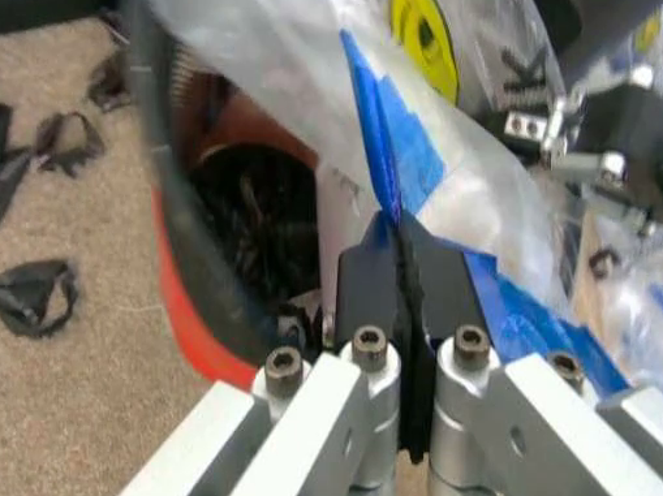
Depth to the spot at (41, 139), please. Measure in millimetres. approx. 455 millimetres
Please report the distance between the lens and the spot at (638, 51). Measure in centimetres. approx. 81 centimetres
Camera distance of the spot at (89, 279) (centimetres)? approx. 45 centimetres
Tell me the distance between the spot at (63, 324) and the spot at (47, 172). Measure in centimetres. approx. 12 centimetres
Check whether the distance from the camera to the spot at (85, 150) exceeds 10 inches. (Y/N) Y
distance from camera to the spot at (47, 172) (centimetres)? approx. 45 centimetres
